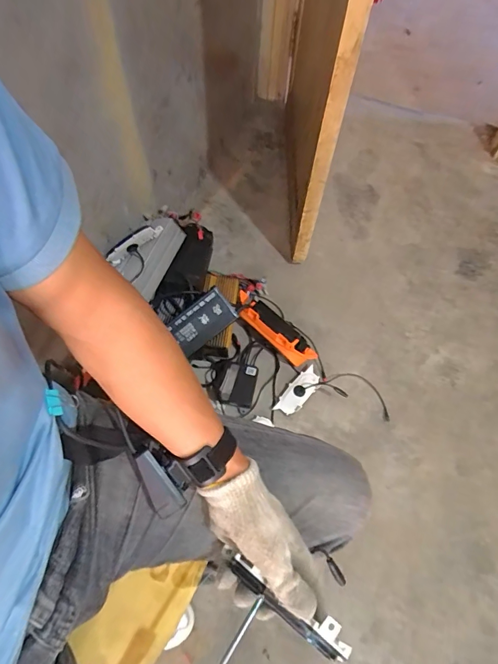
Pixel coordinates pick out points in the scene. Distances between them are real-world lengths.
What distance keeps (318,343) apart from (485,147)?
1.023 metres

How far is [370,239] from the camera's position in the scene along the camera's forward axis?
4.167 ft

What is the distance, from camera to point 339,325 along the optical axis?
44.40 inches

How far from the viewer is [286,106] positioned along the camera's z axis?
167.8cm

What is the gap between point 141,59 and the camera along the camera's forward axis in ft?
2.991

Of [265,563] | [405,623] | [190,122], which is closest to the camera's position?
[265,563]

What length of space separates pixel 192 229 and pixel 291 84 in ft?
4.239

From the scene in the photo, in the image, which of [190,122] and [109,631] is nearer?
[109,631]

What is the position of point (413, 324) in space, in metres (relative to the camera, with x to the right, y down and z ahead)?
(0.464, -0.021, 1.115)

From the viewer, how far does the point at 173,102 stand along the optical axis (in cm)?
107.8

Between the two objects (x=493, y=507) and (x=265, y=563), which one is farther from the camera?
(x=493, y=507)

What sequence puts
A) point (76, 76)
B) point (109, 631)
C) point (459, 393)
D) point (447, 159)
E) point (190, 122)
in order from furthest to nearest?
point (447, 159) > point (190, 122) > point (459, 393) > point (76, 76) > point (109, 631)

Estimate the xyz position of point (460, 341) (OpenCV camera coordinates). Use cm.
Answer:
(58.0, 2.6, 108.5)

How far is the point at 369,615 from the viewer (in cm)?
77.5

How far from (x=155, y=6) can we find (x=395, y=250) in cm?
90.1

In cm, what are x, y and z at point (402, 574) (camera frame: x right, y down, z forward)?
(31.3, 49.5, 80.8)

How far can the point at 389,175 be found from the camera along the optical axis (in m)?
1.406

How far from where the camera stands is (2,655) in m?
0.297

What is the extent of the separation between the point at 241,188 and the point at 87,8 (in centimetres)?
81.0

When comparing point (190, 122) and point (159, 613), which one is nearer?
point (159, 613)

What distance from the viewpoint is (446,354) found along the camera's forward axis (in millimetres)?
1063

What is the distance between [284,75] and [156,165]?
1.178 m

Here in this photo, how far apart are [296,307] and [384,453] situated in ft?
1.505
